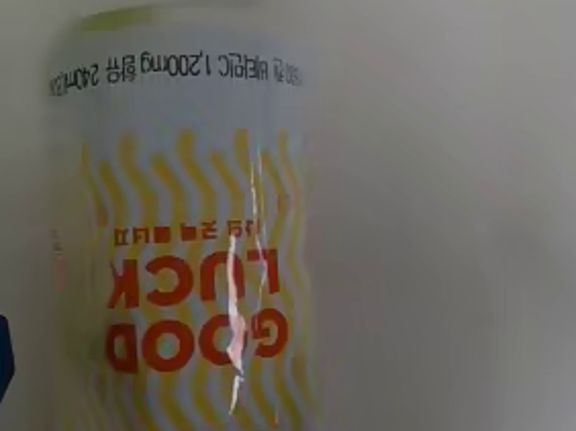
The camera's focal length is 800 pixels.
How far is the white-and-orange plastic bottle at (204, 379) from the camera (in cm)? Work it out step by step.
True size ≈ 4.5 cm
Endpoints: (57, 382), (311, 378)
Apparent size = √((311 − 57)² + (382 − 378)²) = 254 px
Depth = focal length × true size ÷ apparent size = 800 × 4.5 ÷ 254 = 14.2 cm
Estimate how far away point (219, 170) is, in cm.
13.8
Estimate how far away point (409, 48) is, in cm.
19.7
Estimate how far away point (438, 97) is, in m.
0.196
